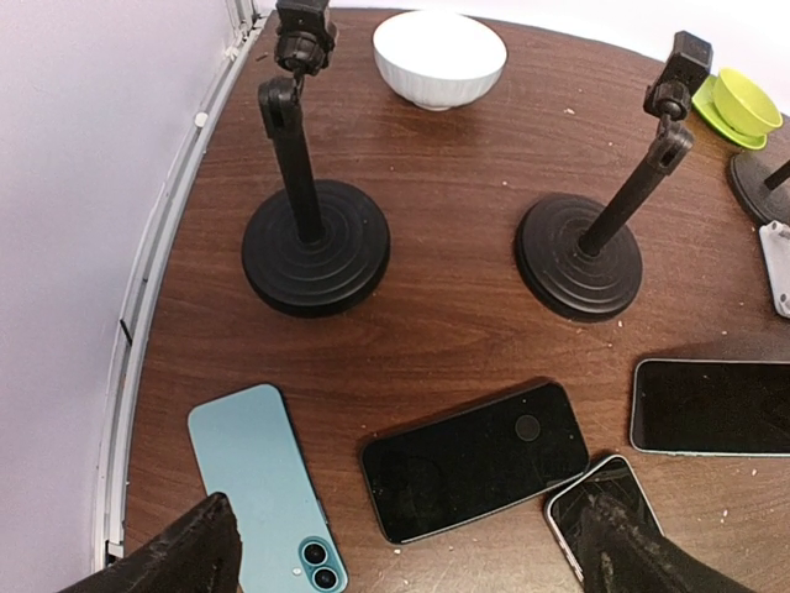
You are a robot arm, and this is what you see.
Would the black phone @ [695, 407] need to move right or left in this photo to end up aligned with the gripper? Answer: Left.
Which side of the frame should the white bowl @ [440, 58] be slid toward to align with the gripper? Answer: Left.
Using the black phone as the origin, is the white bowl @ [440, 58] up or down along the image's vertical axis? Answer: Up.
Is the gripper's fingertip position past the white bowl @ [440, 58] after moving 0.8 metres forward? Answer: Yes.
